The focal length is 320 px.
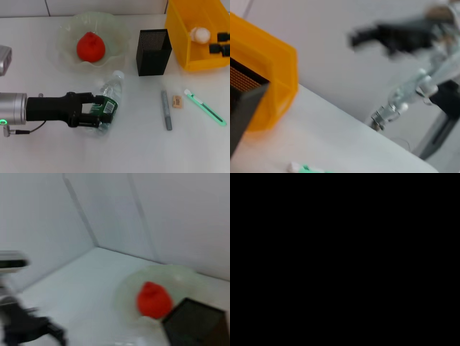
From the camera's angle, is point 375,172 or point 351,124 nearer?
point 375,172

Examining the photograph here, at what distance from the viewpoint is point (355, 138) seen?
0.667m

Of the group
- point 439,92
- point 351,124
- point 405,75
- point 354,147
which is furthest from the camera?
point 405,75

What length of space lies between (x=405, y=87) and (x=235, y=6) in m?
1.414

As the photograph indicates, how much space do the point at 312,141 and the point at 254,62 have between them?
0.639ft

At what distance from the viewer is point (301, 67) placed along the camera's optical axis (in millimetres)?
837

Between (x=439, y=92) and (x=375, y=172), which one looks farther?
(x=439, y=92)

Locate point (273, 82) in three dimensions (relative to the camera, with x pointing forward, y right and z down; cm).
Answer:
(40.8, -9.1, -0.5)

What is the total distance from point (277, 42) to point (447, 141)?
5.353 ft

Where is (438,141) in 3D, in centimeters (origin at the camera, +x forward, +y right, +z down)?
(198.0, 56.2, 33.4)

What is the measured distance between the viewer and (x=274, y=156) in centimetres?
44.2

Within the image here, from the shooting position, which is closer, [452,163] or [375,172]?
[375,172]

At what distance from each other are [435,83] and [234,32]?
1.506 meters

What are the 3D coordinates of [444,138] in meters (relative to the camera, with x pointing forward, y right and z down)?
(1.956, 0.590, 0.311)

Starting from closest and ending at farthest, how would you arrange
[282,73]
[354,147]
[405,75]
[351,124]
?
[282,73]
[354,147]
[351,124]
[405,75]

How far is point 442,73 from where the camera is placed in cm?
184.5

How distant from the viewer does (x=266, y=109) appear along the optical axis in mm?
421

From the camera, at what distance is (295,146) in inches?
19.73

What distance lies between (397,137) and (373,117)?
2.215ft

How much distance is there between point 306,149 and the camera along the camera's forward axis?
50.8 cm

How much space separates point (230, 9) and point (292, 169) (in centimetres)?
45.8

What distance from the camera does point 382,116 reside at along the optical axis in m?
2.016

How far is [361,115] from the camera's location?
0.848m
